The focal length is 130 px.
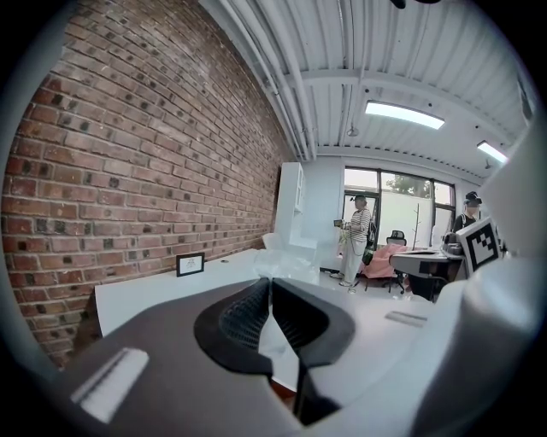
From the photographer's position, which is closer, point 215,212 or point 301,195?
point 215,212

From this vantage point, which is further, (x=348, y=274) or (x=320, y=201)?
(x=320, y=201)

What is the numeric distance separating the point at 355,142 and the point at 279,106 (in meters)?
2.04

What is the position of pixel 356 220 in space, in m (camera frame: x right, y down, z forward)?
(1.467, 0.056, 1.977)

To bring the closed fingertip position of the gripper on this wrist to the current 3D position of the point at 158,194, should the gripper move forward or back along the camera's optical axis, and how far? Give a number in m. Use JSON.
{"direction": "forward", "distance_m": 0.371}

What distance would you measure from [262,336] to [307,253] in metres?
1.45

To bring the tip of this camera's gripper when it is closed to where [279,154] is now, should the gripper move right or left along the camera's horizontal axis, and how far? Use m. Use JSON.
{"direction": "right", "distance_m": 0.116}

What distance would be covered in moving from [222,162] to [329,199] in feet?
8.49

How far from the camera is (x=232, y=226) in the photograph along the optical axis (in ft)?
3.42

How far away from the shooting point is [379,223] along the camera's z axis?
2593 millimetres

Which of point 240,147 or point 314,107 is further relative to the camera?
point 314,107

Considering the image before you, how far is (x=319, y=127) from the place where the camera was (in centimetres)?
213.4

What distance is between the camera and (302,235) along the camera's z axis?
9.604 ft

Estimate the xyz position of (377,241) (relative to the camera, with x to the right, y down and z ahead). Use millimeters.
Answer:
(2572, 575, 2593)

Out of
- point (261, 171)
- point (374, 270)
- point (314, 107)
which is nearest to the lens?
point (261, 171)

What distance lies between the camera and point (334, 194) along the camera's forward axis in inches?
109.31

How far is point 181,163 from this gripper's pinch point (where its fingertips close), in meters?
0.73

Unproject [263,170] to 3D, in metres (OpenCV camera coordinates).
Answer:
(-0.080, -0.538, 1.424)

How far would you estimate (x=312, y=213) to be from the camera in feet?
9.49

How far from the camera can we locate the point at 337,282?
2.16 metres

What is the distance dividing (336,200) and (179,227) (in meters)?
2.96

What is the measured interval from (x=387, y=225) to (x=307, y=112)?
3065mm

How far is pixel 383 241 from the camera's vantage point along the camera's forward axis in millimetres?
2541

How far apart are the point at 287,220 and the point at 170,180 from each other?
1.45 metres

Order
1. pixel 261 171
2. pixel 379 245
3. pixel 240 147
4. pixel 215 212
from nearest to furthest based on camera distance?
pixel 215 212
pixel 240 147
pixel 261 171
pixel 379 245

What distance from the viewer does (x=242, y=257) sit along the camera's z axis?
39.44 inches

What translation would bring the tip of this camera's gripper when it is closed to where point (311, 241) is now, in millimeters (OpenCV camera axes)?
(719, 371, 2123)
